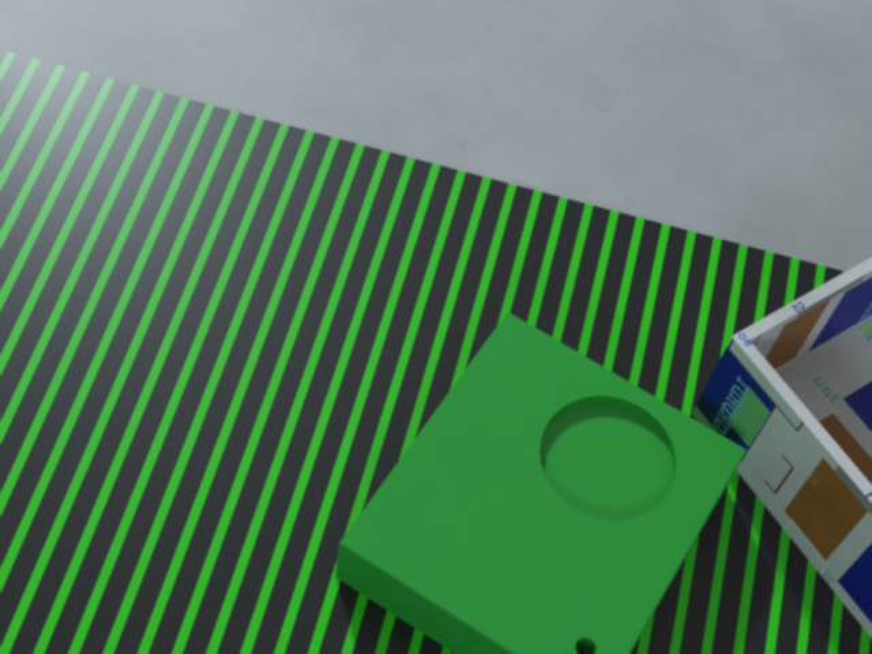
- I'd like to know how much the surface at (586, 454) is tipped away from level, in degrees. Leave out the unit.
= 0
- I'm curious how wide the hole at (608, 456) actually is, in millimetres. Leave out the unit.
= 43
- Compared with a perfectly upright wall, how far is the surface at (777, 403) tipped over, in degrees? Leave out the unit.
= 1
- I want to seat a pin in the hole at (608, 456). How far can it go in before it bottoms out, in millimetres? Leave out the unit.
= 4
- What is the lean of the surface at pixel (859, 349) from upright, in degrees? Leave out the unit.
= 90
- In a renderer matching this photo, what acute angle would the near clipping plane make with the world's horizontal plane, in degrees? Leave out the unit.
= 32
